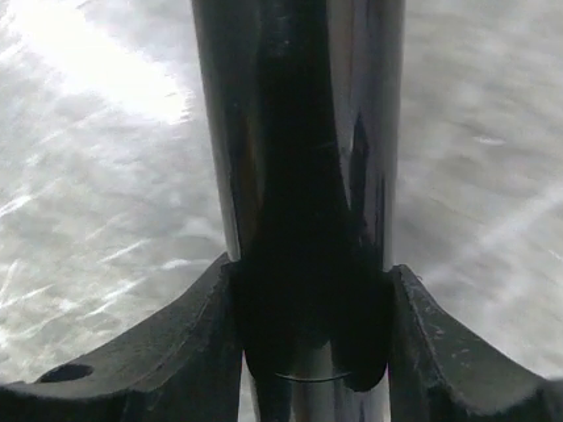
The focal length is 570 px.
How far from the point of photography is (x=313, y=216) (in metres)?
0.102

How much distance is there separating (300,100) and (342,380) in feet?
0.222

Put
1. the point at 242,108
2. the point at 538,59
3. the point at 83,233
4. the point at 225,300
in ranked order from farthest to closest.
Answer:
1. the point at 83,233
2. the point at 538,59
3. the point at 225,300
4. the point at 242,108

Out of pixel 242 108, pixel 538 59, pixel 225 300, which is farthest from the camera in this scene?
pixel 538 59

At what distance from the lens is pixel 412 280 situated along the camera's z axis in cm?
12.1

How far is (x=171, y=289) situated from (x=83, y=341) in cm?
3.7

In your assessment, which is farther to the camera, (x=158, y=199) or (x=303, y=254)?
(x=158, y=199)

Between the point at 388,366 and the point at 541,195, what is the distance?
9.2cm

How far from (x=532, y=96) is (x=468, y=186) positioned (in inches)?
1.37

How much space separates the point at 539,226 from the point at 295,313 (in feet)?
0.382

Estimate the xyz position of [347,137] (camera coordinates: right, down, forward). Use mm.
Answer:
(11, -12, 94)

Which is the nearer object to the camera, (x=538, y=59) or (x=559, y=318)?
(x=538, y=59)

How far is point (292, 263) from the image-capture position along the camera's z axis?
109 millimetres

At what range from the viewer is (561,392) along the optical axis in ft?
0.114

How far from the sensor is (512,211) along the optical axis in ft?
0.617

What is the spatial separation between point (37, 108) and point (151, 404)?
0.425 ft

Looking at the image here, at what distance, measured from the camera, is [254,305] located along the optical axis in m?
0.120

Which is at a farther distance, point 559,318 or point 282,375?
point 559,318

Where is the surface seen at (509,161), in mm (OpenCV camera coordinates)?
(76, -17, 180)

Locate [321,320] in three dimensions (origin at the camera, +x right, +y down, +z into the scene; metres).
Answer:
(0.009, 0.022, 0.117)

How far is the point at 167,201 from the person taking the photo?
185mm

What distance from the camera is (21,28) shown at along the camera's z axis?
6.39 inches

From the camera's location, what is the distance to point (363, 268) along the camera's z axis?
0.370 feet
